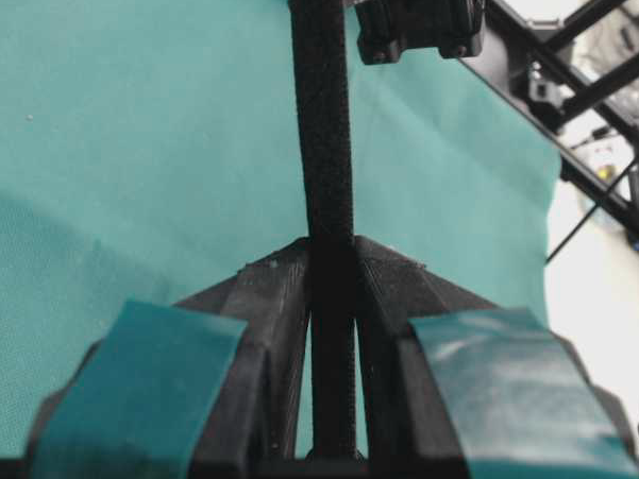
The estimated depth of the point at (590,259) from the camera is 2.789 metres.
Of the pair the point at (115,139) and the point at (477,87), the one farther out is the point at (477,87).
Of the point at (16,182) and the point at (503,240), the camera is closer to the point at (16,182).
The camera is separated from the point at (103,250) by 0.327 metres.
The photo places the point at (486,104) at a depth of 0.642 metres.
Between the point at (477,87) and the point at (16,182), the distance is 0.460 metres.
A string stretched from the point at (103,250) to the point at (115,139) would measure 0.069 metres.
